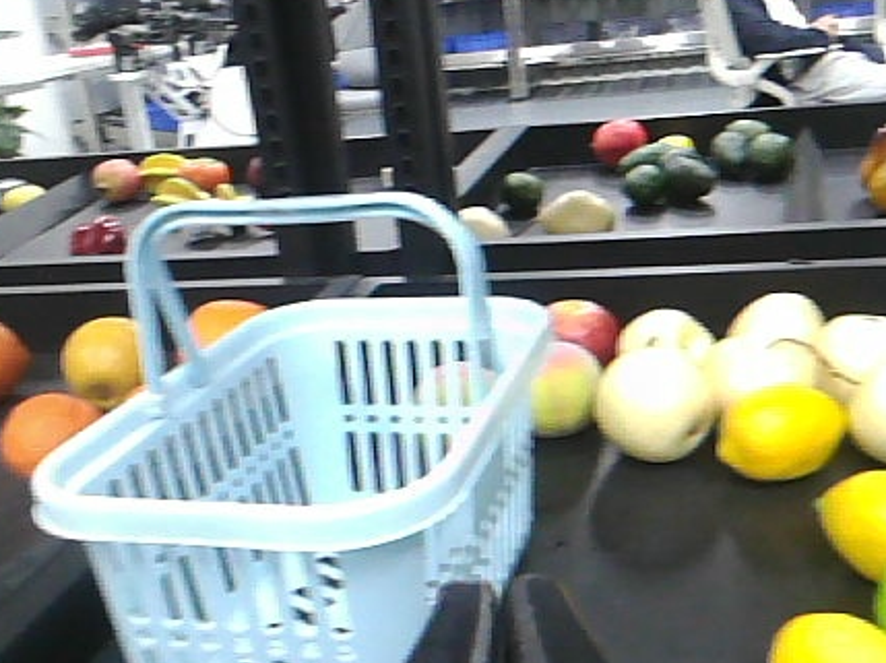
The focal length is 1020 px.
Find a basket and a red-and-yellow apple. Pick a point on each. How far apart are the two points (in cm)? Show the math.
Basket: at (395, 422), depth ≈ 68.9 cm
Red-and-yellow apple: at (564, 389), depth ≈ 77.5 cm
Gap in the image plane ≈ 12.2 cm
Depth gap = 77.5 − 68.9 = 8.6 cm
Distance = √(gap in the image plane² + depth gap²) = √(12.2² + 8.6²) = 14.9 cm
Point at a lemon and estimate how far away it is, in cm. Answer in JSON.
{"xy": [876, 513], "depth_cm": 56.3}
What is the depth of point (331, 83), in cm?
102.7
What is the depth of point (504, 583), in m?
0.597
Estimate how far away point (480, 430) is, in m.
0.464
